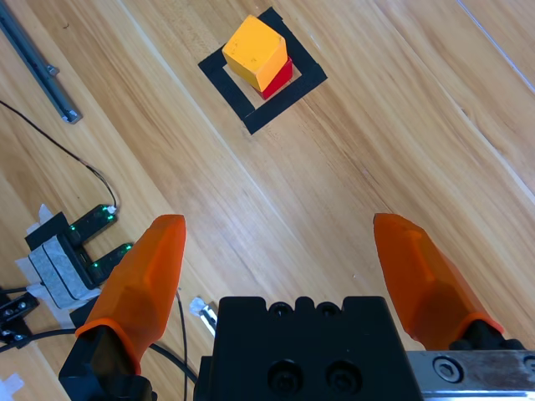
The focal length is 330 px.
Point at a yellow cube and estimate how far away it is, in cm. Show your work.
Position in the image: (255, 53)
Endpoints: (234, 35), (279, 70)
Apparent span = sqrt((279 - 234)**2 + (70 - 35)**2) = 57 px
True span ~ 5.1 cm
Depth = focal length * true span / apparent span = 330 * 5.1 / 57 = 29.5 cm
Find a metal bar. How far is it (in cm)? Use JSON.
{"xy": [45, 73], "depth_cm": 36.7}
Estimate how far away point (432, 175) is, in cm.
33.8
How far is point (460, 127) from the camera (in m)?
0.336
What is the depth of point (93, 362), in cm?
7.5
